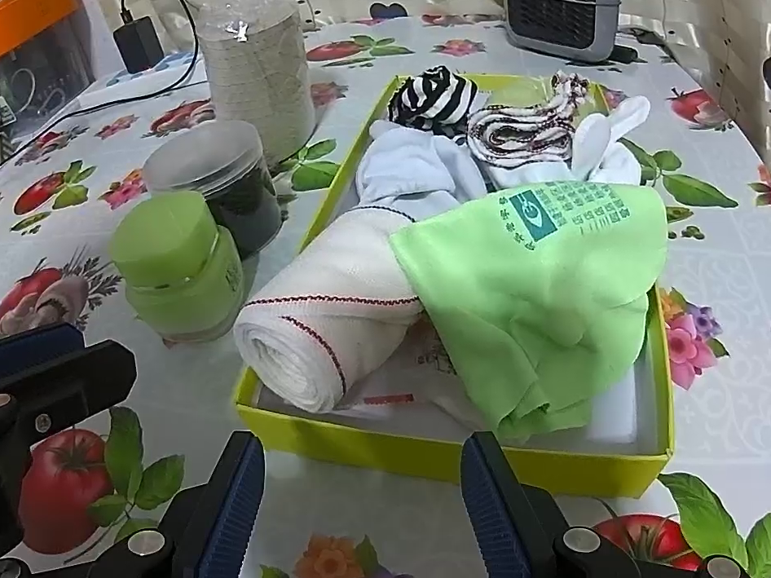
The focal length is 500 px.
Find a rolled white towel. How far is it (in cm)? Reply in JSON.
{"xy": [321, 326], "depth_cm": 15.4}
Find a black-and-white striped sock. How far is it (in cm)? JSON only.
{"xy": [435, 94], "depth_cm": 23.7}
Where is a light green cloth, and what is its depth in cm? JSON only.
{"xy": [541, 293], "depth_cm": 15.8}
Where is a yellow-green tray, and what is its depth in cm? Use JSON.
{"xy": [443, 456], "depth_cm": 16.1}
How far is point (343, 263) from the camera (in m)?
0.166
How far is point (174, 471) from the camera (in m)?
0.197
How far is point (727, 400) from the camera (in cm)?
16.8
